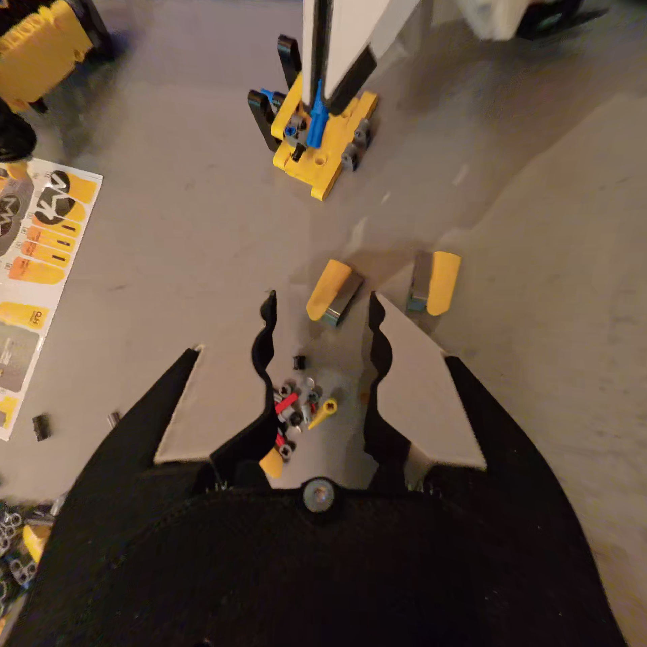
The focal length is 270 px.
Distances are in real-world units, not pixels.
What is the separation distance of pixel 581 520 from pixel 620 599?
38 mm

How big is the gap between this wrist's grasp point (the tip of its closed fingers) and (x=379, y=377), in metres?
0.055

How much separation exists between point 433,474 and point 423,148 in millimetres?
176

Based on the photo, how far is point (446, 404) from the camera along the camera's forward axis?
0.075 metres

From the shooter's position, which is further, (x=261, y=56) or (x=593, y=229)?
(x=261, y=56)

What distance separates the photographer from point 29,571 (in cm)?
16.6

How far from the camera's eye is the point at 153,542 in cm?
4.6

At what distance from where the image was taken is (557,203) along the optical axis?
0.150 m

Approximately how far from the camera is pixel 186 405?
2.92 inches

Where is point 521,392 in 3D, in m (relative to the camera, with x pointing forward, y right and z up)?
(0.145, 0.105, -0.037)

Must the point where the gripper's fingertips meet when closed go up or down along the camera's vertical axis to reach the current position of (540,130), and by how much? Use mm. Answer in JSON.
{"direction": "up", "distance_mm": 95}

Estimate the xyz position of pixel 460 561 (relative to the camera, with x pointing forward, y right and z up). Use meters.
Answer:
(0.044, 0.022, -0.038)

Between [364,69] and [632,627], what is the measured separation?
258 mm

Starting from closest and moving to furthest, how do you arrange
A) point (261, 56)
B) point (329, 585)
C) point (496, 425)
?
1. point (329, 585)
2. point (496, 425)
3. point (261, 56)

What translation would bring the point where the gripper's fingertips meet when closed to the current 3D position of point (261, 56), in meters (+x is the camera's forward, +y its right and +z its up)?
(0.030, -0.042, 0.165)

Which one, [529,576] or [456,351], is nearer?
[529,576]

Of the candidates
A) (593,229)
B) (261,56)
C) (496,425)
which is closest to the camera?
(496,425)

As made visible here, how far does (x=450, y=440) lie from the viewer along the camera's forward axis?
0.217ft

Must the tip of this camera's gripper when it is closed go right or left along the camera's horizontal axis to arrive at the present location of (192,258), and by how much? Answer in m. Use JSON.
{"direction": "left", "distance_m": 0.085}

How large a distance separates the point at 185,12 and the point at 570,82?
0.256 meters

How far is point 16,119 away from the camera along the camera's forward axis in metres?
0.151

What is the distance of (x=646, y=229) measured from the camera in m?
0.143

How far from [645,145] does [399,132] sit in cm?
13.0

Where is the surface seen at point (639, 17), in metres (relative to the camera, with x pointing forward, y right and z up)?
(0.152, 0.177, 0.172)

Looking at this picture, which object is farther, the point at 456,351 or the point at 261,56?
the point at 261,56

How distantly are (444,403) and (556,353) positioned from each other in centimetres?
11.3

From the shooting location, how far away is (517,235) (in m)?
0.152
